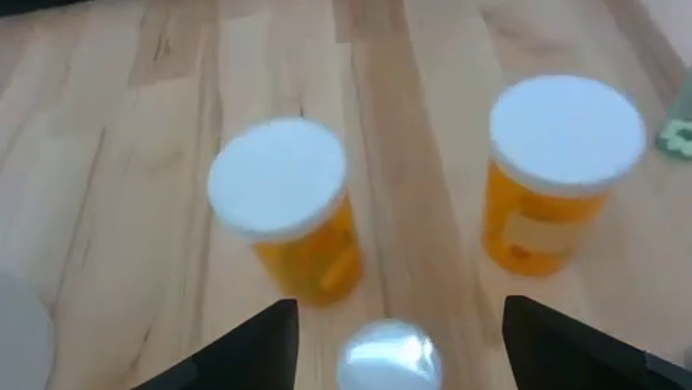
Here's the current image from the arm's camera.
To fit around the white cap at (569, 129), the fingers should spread 44 millimetres.
